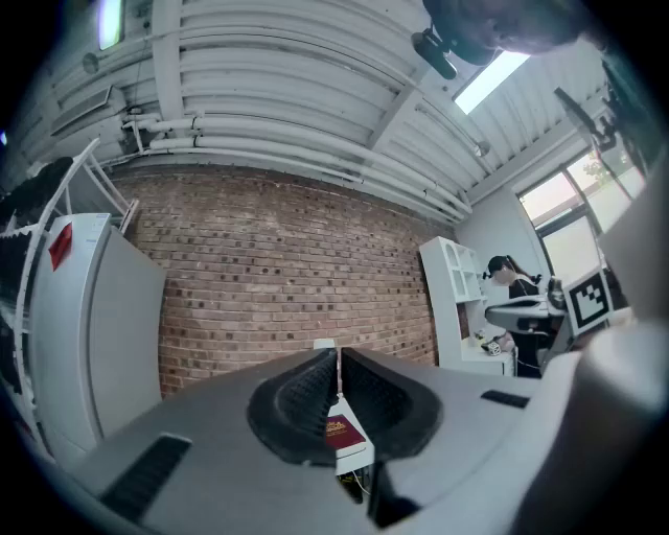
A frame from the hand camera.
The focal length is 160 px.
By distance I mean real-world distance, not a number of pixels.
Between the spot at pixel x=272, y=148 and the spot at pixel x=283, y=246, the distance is 812 mm.
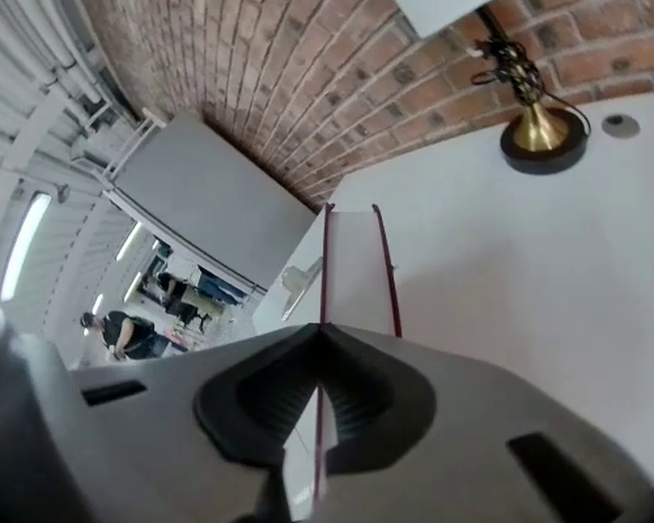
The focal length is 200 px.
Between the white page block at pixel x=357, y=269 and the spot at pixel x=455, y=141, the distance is 397 mm.
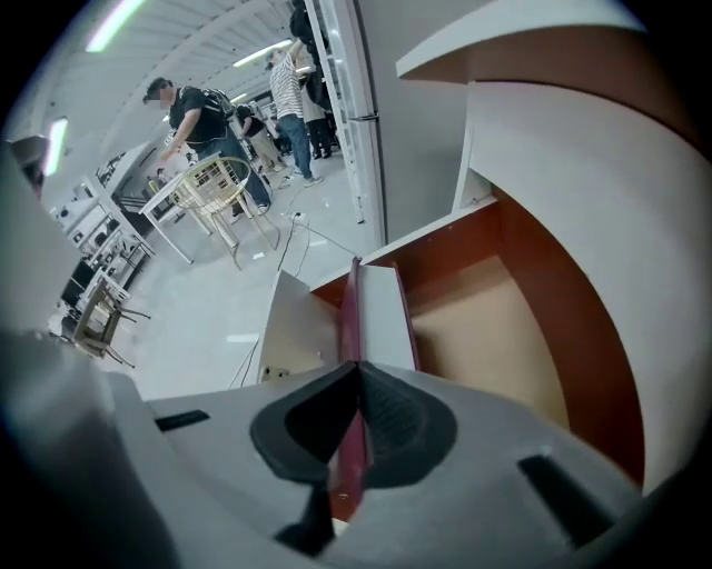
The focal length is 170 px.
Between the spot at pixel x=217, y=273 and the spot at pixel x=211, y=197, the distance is 646 mm.
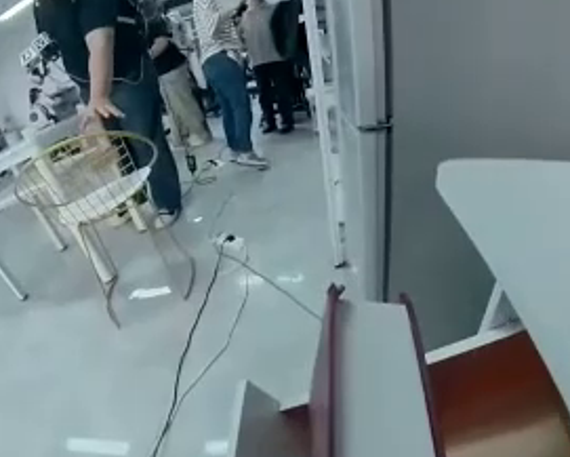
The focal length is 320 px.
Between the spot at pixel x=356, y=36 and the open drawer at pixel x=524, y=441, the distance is 569 mm.
